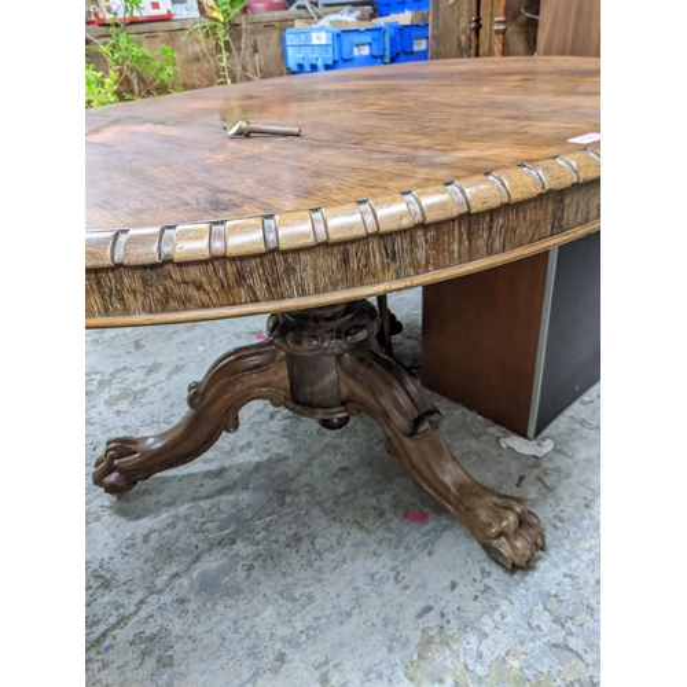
Q: What's the z-distance of the blue plastic crate at 333,48 from the camera in feet? Answer in JSON.
A: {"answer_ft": 11.3}
Q: Tell which is farther away: the spot at 559,440 or the spot at 205,290. Answer in JSON.
A: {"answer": "spot at 559,440"}
Q: Given 1.6 ft, is the spot at 94,302 nearer the camera than that? Answer in JSON.
A: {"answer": false}
Q: How far is the spot at 495,338 from where the picture was taken in feet? Answer in JSON.
A: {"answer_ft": 5.9}
Q: Could you work out the distance between the spot at 495,338 and the blue plastic crate at 333,48 in feet? Answer in JSON.
A: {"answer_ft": 7.1}
Q: What's the 3D distance the spot at 559,440 to the spot at 94,302 in feet? Answer in JSON.
A: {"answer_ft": 4.1}
